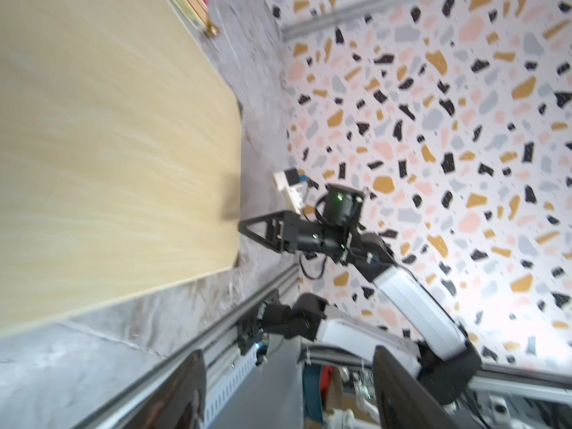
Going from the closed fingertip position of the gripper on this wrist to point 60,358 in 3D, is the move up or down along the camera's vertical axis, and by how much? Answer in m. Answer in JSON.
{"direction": "down", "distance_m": 0.062}

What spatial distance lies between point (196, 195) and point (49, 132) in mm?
173

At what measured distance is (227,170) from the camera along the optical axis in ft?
1.46

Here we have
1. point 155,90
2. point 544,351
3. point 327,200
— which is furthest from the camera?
point 544,351

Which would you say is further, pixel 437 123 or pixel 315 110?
pixel 315 110

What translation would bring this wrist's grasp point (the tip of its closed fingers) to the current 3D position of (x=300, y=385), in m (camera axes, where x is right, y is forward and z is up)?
(0.048, 0.724, -0.501)

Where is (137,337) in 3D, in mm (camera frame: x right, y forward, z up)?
(-166, 272, -130)

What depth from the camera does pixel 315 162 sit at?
809mm

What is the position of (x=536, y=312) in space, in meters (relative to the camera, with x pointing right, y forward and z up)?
(0.658, 0.605, -0.241)

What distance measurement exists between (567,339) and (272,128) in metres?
0.91

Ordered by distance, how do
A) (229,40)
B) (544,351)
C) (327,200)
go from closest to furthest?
(327,200) < (229,40) < (544,351)

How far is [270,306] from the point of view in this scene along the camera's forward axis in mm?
548

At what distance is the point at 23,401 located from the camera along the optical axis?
0.18 metres

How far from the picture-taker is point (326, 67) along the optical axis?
2.595 feet

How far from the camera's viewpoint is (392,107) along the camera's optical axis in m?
0.73

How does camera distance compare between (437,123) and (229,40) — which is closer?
(229,40)

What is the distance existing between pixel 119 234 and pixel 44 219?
6.2 cm

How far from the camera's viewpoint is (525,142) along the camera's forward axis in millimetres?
614

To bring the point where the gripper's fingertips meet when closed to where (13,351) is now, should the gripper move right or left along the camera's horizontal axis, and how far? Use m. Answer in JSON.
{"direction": "left", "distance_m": 0.205}

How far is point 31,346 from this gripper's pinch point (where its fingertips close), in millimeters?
228

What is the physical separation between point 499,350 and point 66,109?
38.93 inches

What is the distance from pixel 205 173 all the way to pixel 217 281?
17.0cm

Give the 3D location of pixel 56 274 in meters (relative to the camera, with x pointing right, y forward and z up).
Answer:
(-0.193, 0.207, -0.047)

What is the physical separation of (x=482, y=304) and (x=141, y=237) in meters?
0.84

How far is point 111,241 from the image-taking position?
249 mm

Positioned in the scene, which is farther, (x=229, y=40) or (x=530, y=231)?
(x=530, y=231)

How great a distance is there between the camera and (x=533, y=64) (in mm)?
603
